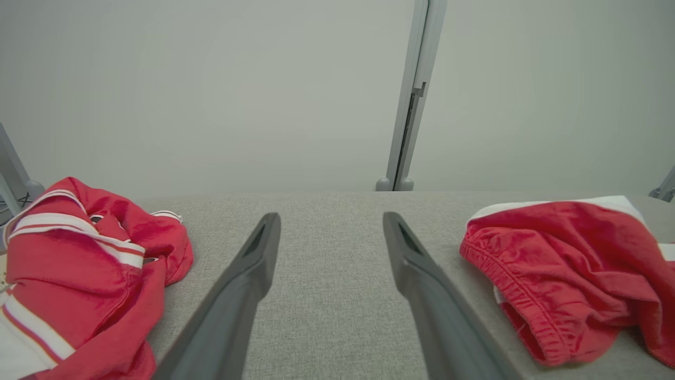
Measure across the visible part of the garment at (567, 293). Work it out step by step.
Physical span ≈ 12.1 cm
Edges: (567, 201), (567, 361)
Apparent span = 361 - 201 = 160 px
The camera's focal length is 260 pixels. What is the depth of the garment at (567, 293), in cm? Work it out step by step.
Distance = focal length * physical span / apparent span = 260 * 12.1 / 160 = 19.7 cm
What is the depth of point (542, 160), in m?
0.794
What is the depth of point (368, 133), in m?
0.697
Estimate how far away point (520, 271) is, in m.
0.202
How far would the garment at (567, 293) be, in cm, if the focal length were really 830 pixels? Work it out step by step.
Distance = focal length * physical span / apparent span = 830 * 12.1 / 160 = 62.8 cm
